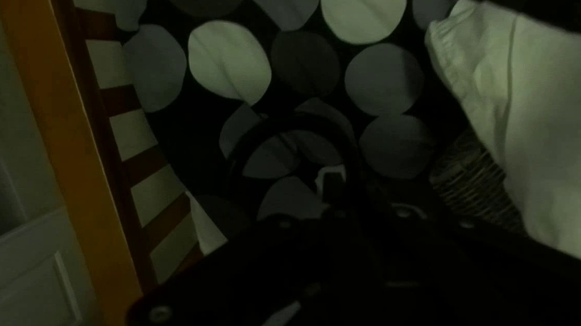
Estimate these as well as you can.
What distance separates the wooden bed rail at (68, 142) from the point at (507, 159)? Report lengths in centimetres. Answer in a sentence. In the real scene, the wooden bed rail at (68, 142) and the point at (507, 159) are separated by 43.3 cm, point to point.
Looking at this photo, what's the depth of the point at (41, 105)? Report lengths in centimetres. Answer in a sentence. The distance between the lens and the point at (41, 105) is 39.9 cm.
Compared with the wooden bed rail at (68, 142), is the point at (258, 171) closer to the camera? No.
Is the point at (69, 214) more distant from the camera than 80 cm? No.
